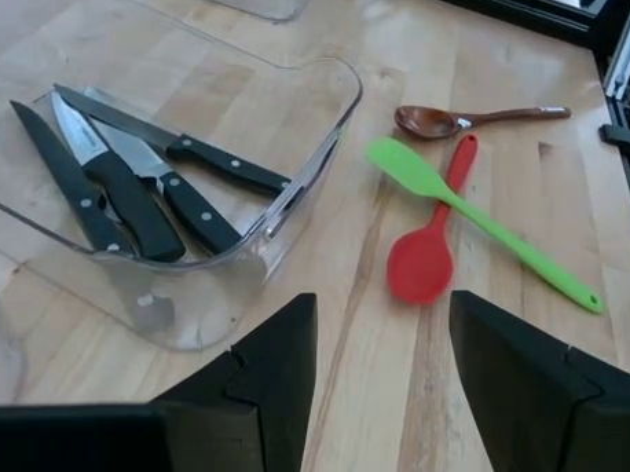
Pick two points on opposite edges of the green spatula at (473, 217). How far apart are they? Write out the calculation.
Real span ≈ 19.7 cm
Opposite edges: (373, 142), (598, 311)
Apparent span = √((598 - 373)² + (311 - 142)²) = 281 px
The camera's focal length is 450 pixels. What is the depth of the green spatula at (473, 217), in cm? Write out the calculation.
Distance = focal length × real span / apparent span = 450 × 19.7 / 281 = 31.5 cm
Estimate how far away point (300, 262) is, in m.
0.283
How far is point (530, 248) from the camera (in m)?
0.317
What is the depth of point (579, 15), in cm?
58.1
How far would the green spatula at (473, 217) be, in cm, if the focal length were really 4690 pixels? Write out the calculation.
Distance = focal length × real span / apparent span = 4690 × 19.7 / 281 = 328.8 cm
